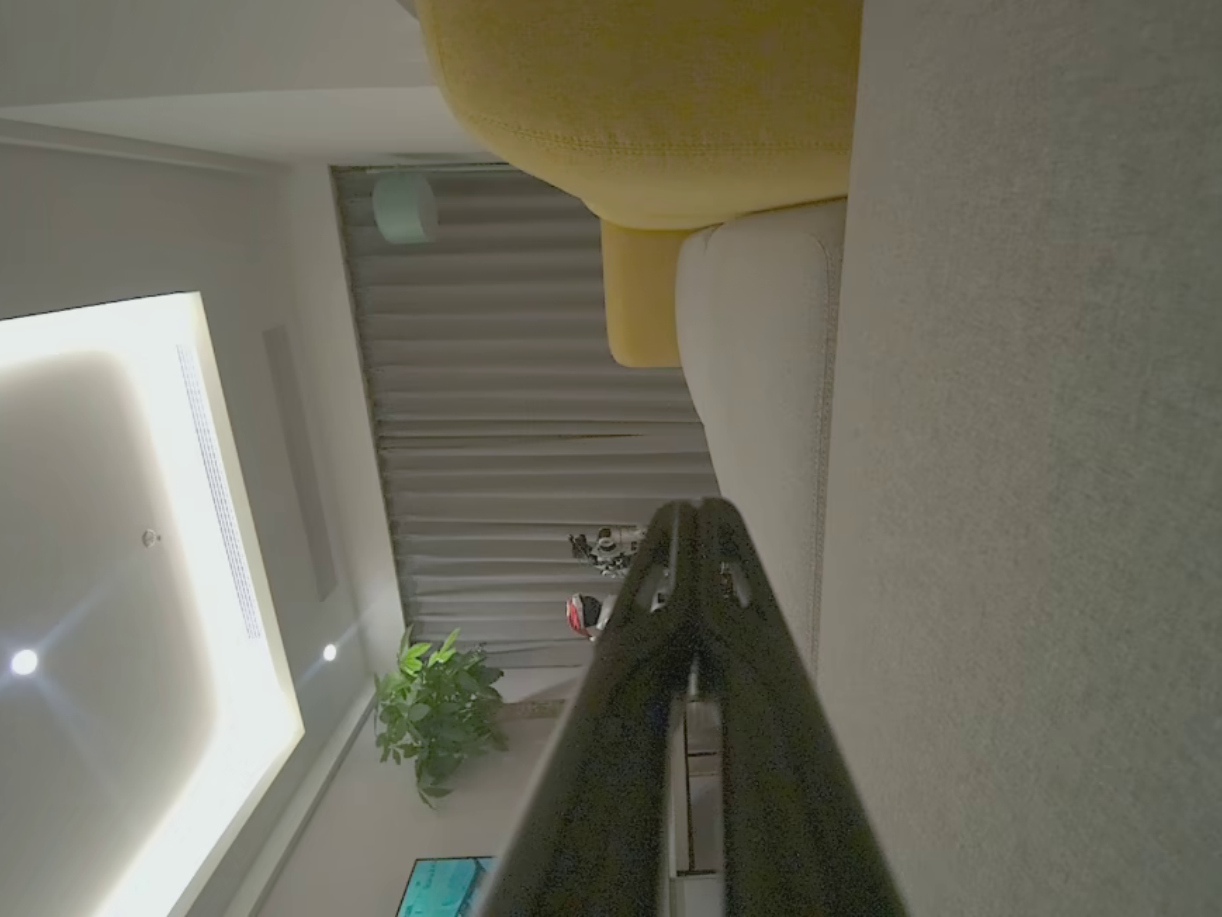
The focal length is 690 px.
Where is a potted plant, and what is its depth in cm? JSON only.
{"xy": [436, 712], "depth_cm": 351.9}
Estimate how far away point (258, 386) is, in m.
3.343
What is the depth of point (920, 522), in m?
0.282
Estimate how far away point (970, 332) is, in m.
0.238
